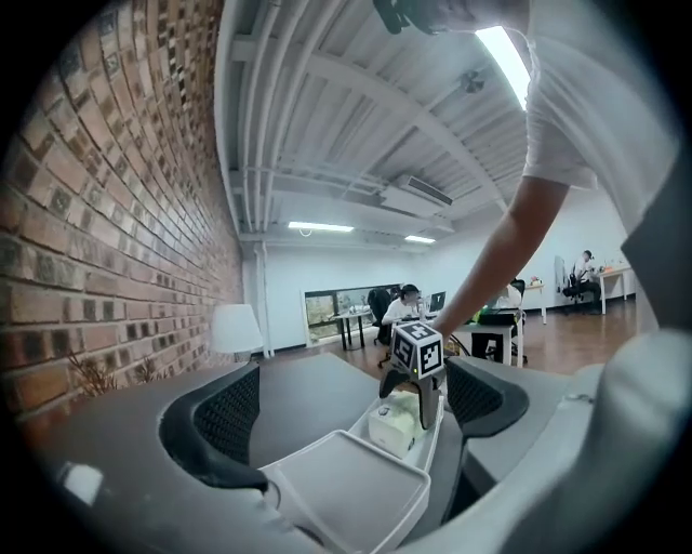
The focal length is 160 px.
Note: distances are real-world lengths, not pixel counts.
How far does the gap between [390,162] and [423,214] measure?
151.5cm

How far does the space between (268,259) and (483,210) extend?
5.56 metres

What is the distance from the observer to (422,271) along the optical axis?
202.34 inches

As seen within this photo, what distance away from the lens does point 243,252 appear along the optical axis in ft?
10.50

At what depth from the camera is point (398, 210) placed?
3039 mm

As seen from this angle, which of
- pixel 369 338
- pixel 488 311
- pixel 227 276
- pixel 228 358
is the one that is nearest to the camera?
pixel 488 311

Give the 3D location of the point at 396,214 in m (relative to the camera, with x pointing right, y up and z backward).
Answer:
(0.961, 1.330, -3.195)

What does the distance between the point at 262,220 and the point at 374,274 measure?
3194 millimetres

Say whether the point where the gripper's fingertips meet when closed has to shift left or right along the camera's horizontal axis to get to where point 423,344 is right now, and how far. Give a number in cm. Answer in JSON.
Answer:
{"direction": "right", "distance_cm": 10.9}

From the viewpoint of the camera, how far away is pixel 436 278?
4.73 metres

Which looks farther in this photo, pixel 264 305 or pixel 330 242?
pixel 330 242

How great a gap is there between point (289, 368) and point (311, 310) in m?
3.24

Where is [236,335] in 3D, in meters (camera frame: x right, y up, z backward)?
(-0.401, -0.202, -0.491)

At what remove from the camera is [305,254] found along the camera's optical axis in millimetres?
3849

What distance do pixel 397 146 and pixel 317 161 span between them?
43.19 inches

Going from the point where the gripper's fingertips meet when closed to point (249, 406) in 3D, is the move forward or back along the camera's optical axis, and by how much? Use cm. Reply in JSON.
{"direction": "back", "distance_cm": 3.4}

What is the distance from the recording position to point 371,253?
15.368 ft

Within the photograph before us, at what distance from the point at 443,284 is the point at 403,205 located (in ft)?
9.75

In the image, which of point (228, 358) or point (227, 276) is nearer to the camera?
point (228, 358)

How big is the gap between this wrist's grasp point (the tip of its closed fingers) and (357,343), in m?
3.84

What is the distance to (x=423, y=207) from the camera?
112.53 inches

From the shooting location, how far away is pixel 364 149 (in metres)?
1.82

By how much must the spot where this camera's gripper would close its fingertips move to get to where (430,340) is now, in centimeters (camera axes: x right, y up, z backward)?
(12.5, -4.8, -13.4)

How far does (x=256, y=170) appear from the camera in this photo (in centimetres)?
140.8

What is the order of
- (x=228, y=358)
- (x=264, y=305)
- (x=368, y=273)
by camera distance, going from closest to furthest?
(x=228, y=358) < (x=264, y=305) < (x=368, y=273)

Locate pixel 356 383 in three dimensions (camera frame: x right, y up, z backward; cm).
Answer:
(2.5, -42.4, -59.3)

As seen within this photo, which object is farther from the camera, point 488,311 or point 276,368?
point 488,311
